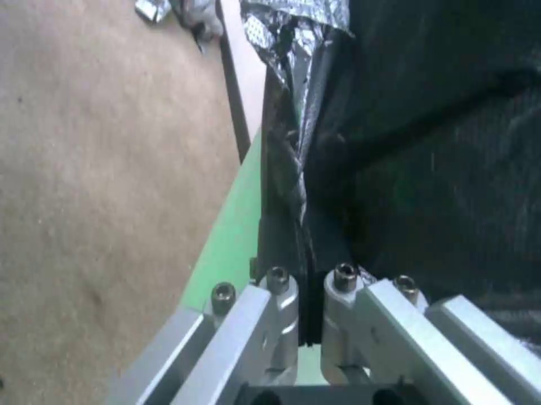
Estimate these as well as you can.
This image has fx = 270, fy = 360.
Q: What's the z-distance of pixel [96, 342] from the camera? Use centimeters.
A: 36.9 cm
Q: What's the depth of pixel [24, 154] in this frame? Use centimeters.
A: 39.0 cm
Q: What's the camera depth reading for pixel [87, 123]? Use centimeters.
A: 49.6 cm
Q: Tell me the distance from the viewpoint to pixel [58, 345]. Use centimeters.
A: 33.7 cm
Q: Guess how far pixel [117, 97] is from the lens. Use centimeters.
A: 58.6 cm
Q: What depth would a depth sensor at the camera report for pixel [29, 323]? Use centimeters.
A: 32.4 cm
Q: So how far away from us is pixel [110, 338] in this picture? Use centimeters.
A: 38.5 cm
